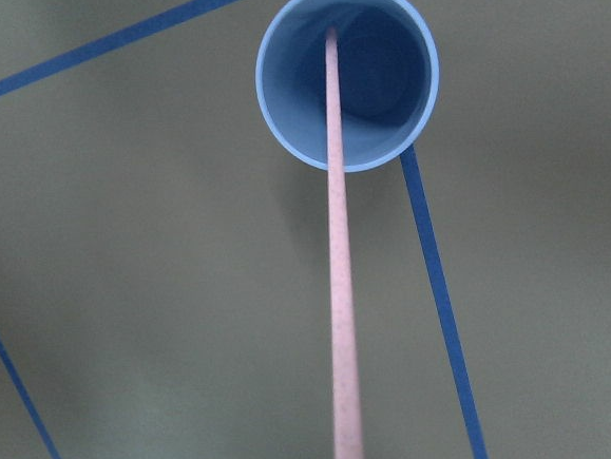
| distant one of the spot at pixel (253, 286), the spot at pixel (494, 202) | spot at pixel (253, 286) |
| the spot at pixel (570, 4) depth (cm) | 27 |
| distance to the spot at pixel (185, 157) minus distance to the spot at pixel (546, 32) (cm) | 7 |
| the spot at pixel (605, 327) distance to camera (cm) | 33 |
